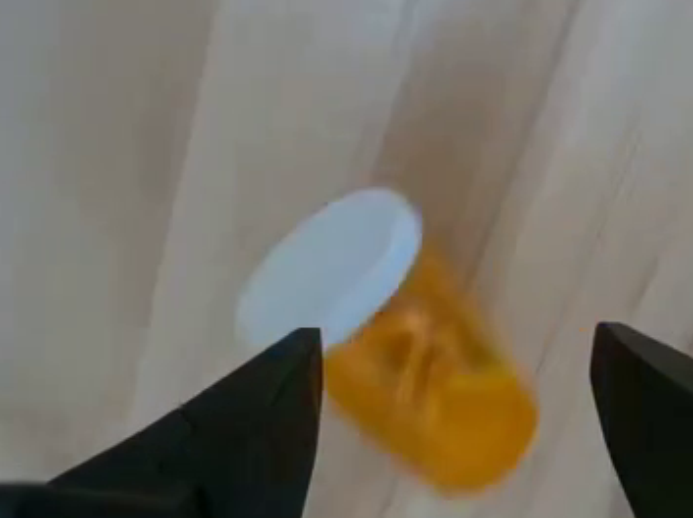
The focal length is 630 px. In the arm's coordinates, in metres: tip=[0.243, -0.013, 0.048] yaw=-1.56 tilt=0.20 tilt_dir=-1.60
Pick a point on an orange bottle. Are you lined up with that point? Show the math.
Orange bottle: at (419, 369)
Going straight down, the gripper lands at: (412, 270)
Error right in the image ≈ -0.001 m
Error up in the image ≈ -0.019 m
Image right, in the arm's axes = (cos(yaw), sin(yaw)) = (cos(-1.56), sin(-1.56)) = (0.011, -1.000)
Image up, in the arm's axes = (-sin(yaw), cos(yaw)) = (1.000, 0.011)
Move = error right × image right + error up × image up = -0.001 × (0.011, -1.000) + (-0.019) × (1.000, 0.011) = (-0.019, 0.001) m
Target = tip + move = (0.243, -0.013) + (-0.019, 0.001) = (0.224, -0.012) m
Distance to move = √((-0.019)² + 0.001²) = 0.019 m
Lined up (within 0.02 m)? 0.019 < 0.02, so yes
